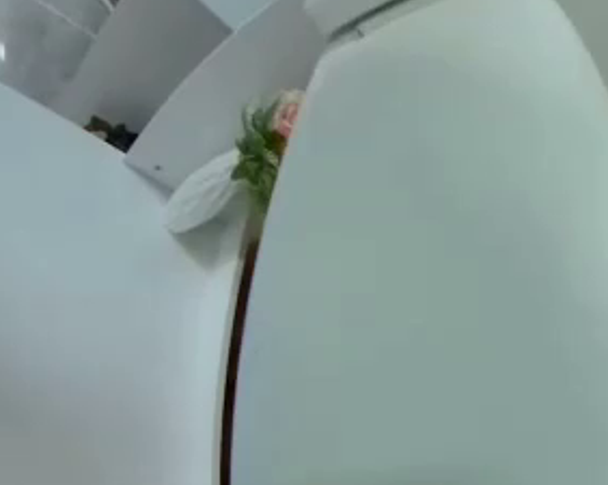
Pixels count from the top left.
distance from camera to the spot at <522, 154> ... 2.6 inches
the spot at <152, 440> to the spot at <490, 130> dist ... 24.0 inches
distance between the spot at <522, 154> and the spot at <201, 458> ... 24.4 inches
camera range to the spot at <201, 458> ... 19.8 inches
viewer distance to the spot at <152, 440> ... 19.2 inches
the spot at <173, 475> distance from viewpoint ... 18.8 inches
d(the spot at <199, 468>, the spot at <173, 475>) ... 1.8 inches
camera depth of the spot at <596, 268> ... 1.9 inches
